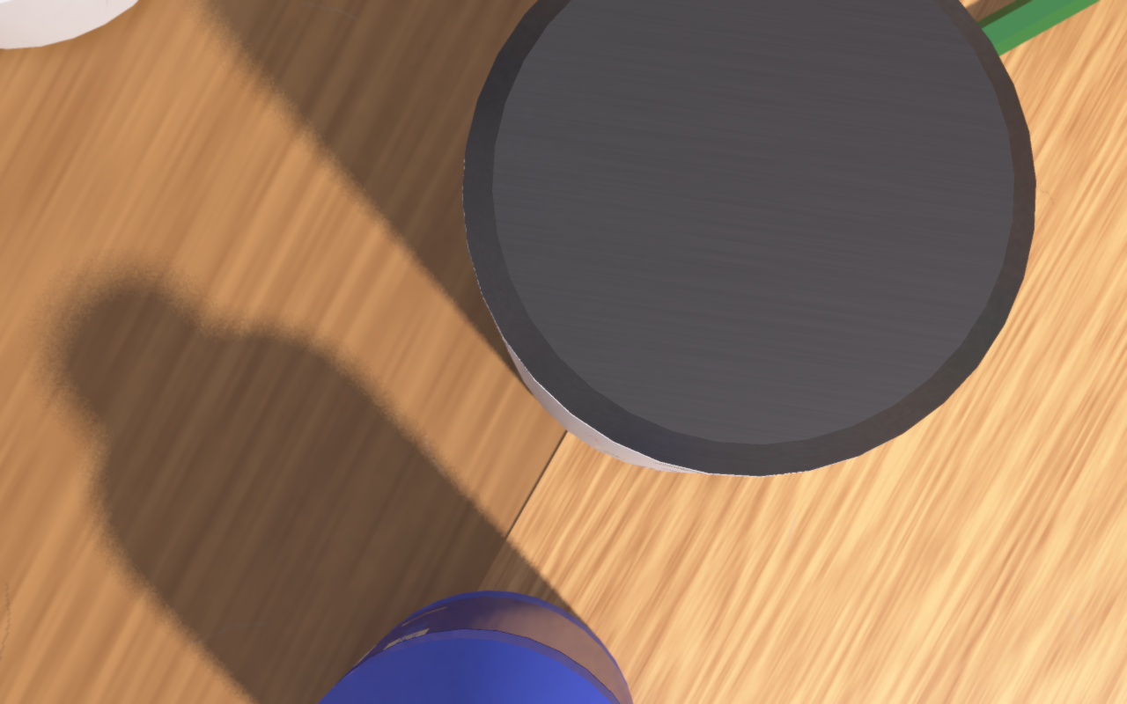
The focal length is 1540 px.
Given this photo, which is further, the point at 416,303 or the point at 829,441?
the point at 416,303

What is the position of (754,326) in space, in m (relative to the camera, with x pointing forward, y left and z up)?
(0.193, -0.024, 0.003)

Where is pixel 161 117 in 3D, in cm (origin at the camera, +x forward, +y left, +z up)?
(30.7, 8.0, 4.7)

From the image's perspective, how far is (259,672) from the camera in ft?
0.98

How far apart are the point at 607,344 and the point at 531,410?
0.366ft

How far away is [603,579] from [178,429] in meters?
0.09

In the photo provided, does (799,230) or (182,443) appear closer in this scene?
(799,230)

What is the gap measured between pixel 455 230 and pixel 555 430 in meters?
0.04

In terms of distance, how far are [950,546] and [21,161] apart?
199 millimetres

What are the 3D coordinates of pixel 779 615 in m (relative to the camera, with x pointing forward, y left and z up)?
(0.299, -0.042, -0.051)

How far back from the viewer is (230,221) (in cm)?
30.6

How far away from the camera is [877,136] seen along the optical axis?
0.20m

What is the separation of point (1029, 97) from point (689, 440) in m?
0.15

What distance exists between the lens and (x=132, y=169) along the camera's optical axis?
30.6 centimetres

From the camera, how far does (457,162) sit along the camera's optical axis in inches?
12.07

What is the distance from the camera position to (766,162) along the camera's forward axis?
19.4 cm

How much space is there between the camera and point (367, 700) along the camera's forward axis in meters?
0.21

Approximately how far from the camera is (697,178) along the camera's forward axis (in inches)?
7.65

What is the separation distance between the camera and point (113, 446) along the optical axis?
30.2 centimetres

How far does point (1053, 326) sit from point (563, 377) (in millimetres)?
146

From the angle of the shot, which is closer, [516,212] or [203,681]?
[516,212]
